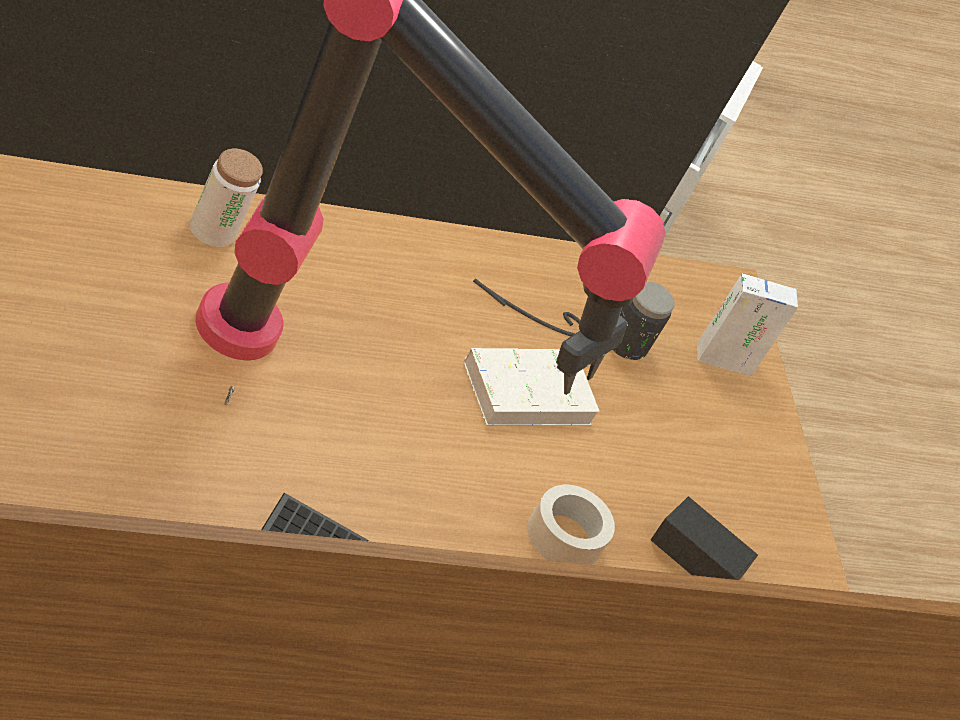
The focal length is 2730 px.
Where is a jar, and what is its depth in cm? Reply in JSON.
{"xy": [226, 197], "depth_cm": 383.8}
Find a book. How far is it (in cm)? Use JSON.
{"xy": [527, 388], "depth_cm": 391.7}
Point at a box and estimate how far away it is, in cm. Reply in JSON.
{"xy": [747, 324], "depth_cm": 407.8}
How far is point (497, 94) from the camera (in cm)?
342.4
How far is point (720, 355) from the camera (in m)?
4.128
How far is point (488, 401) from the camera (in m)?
3.883
